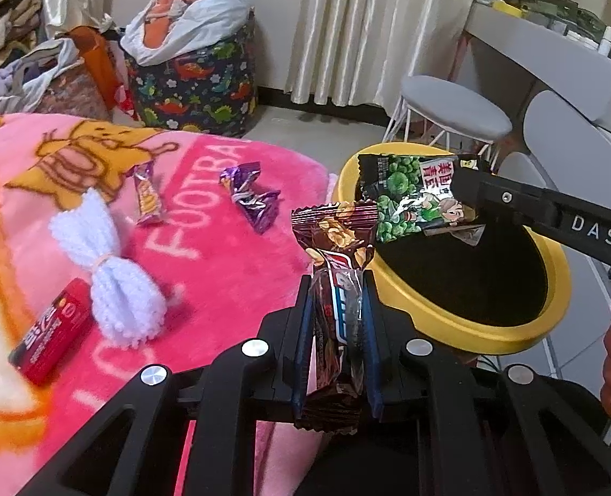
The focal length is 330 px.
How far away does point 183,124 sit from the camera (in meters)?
1.129

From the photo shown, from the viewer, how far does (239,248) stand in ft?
0.912

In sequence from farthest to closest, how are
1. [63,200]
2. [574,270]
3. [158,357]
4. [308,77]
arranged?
[308,77] → [574,270] → [63,200] → [158,357]

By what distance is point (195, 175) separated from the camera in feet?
1.103

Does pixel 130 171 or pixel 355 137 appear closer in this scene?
pixel 130 171

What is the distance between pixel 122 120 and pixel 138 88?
0.344 metres

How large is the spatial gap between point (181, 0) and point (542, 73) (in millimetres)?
1119

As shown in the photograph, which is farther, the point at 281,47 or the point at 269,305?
the point at 281,47

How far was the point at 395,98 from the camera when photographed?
129.1cm

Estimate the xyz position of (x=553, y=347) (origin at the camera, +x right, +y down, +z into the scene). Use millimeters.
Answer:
(502, 227, 520)

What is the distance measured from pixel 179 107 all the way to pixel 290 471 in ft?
3.906

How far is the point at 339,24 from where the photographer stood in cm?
105.0

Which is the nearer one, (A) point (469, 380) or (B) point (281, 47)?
(A) point (469, 380)

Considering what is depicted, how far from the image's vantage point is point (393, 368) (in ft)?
0.239

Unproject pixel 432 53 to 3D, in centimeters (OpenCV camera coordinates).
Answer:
(50.6, -77.5, 108.5)

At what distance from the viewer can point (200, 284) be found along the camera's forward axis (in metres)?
0.248

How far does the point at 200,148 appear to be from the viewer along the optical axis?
0.364 m

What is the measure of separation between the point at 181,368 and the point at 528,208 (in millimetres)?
216

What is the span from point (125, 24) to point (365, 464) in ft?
6.198

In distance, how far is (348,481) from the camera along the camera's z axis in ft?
0.589

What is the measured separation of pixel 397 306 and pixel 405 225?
7.2 cm

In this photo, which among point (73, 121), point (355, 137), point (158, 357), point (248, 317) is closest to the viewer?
point (158, 357)

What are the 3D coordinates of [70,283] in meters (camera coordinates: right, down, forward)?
(-0.177, 0.032, 0.203)
